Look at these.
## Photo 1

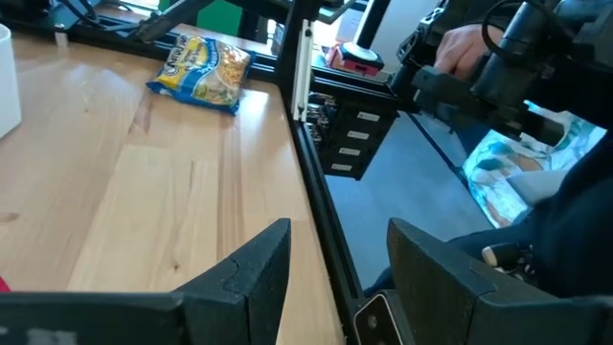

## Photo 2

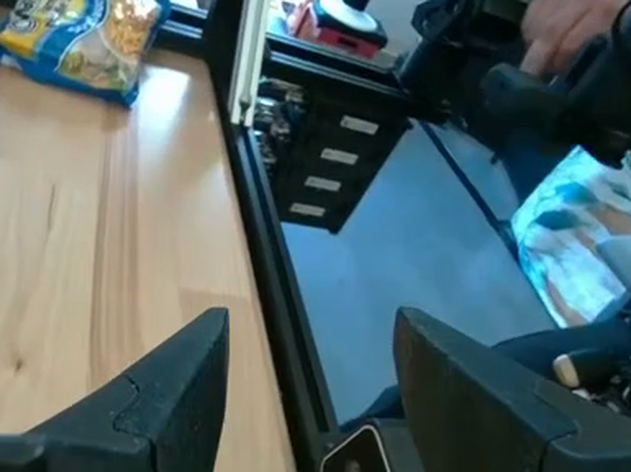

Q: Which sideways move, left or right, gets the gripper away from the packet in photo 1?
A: right
